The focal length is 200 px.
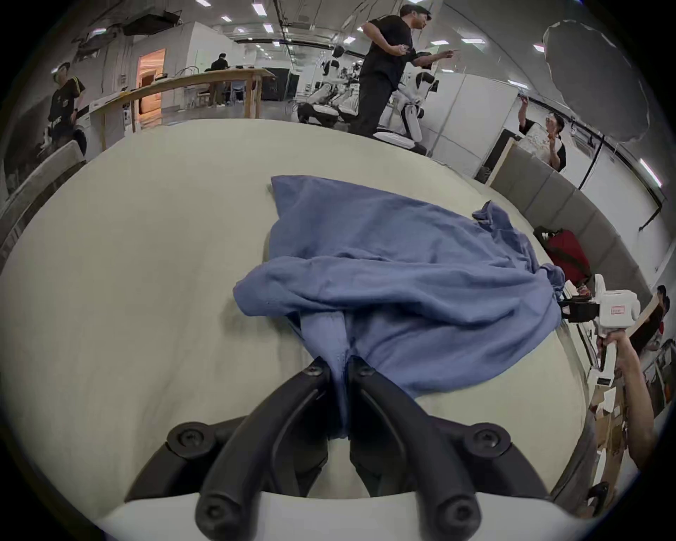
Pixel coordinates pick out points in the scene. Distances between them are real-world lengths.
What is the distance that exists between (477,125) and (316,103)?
254.2 centimetres

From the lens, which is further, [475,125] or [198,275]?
[475,125]

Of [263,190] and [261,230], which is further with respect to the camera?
[263,190]

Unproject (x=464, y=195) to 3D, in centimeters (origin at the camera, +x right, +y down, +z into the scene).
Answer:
(40.0, -23.9, 52.4)

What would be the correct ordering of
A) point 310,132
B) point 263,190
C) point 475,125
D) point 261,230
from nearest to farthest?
point 261,230 < point 263,190 < point 310,132 < point 475,125

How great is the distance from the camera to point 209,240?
0.163m

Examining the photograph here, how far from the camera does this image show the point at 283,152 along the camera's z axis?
0.363m

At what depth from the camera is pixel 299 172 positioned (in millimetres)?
303

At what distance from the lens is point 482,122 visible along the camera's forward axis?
1690mm

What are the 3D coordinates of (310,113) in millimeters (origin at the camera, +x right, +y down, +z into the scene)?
(-453, -2559, 2584)

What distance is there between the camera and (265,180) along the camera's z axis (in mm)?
262

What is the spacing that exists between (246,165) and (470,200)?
1.994 ft

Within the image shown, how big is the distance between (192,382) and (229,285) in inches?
3.02

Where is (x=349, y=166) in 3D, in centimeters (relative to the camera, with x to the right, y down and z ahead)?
(2.3, -21.8, 37.9)

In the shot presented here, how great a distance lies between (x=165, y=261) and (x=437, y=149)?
3.581m

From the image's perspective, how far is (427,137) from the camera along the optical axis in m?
2.729

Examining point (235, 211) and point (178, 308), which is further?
point (235, 211)

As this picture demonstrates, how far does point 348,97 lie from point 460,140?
2752 millimetres

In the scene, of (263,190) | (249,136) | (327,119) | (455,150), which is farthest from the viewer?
(327,119)

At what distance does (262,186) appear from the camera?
0.809 ft

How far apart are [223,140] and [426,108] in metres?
3.892

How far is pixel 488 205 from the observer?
0.362 meters

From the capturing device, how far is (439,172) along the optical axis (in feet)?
2.130
